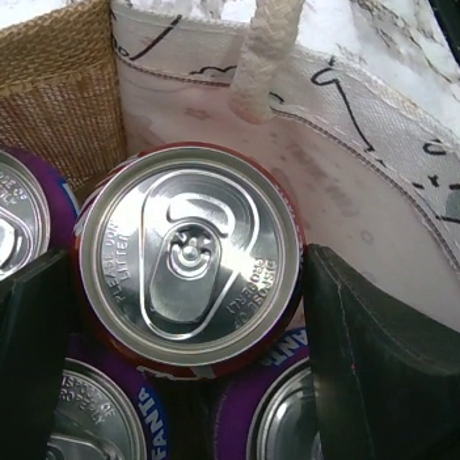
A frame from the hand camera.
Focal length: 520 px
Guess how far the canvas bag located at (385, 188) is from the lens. approximately 0.151m
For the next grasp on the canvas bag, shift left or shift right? right
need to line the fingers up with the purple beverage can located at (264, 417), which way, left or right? right
